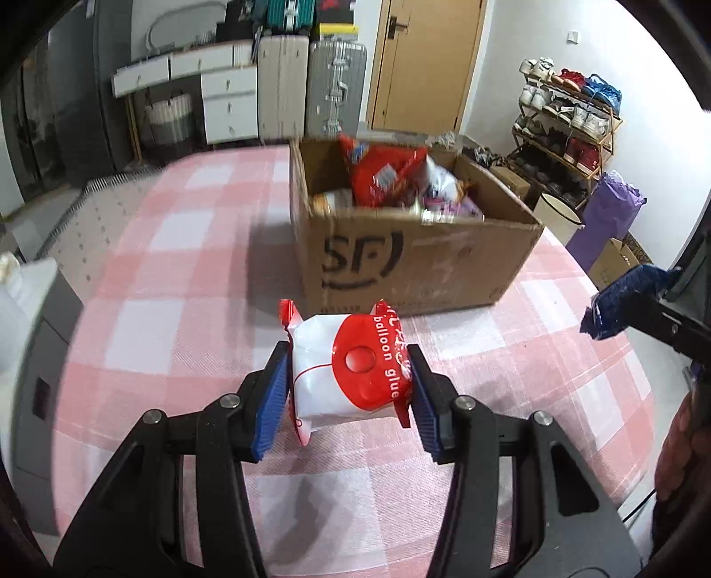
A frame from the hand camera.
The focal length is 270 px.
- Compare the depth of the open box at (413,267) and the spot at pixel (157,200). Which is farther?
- The spot at pixel (157,200) is further.
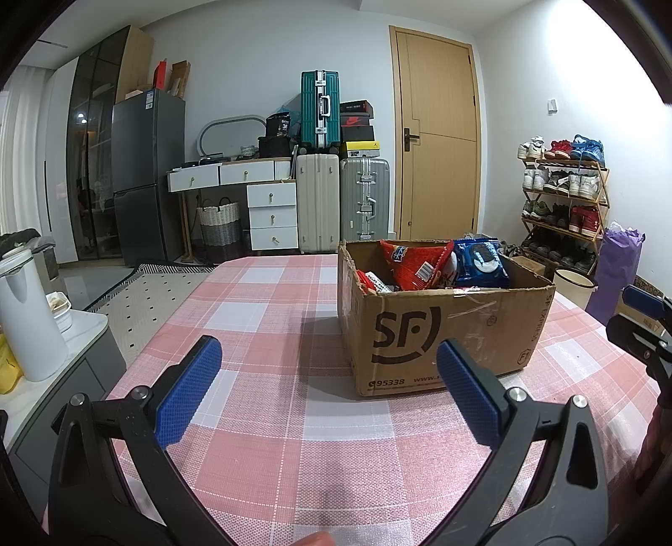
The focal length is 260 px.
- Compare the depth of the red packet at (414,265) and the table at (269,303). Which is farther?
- The table is further.
